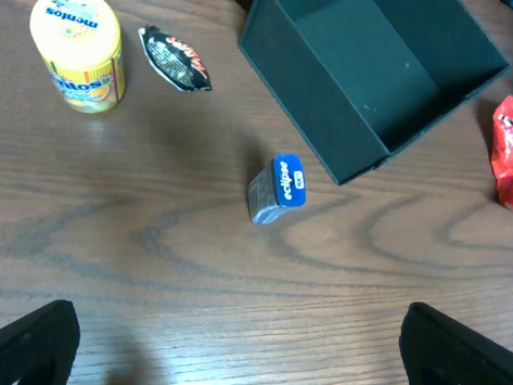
To get to the lid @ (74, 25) in this view, which way must the black snack packet slide, left or right? Return JSON.
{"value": "left"}
From this view, does the black snack packet appear narrower than 60 millimetres? Return JSON.
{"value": true}
